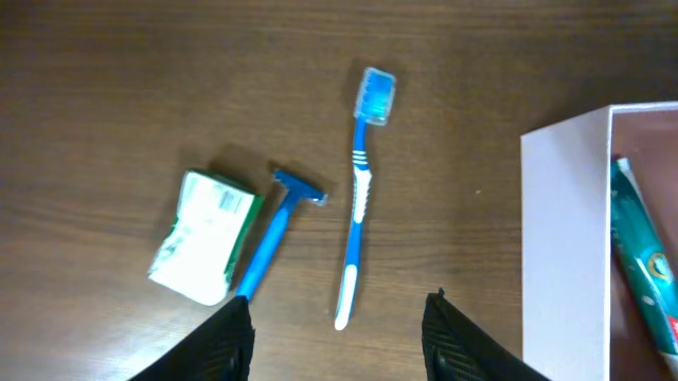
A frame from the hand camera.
Query: Suppose the wrist-camera picture is spun 180 degrees. Of the toothbrush @ [377, 86] or the small green packet @ [219, 205], which ends up closer to the image's top?
Result: the small green packet
Query: Pulling a blind down over this picture from the top, which disappears first: the small green packet @ [219, 205] or the toothbrush @ [377, 86]?
Result: the toothbrush
Query: If the robot pushed the small green packet @ [219, 205] sideways toward the toothbrush @ [377, 86], would it push to the right or left, as seen by the camera?
Result: right
Query: To shift a zoomed-in viewing window from the toothbrush @ [377, 86] over to the small green packet @ [219, 205], would the window move right or left?
Result: left
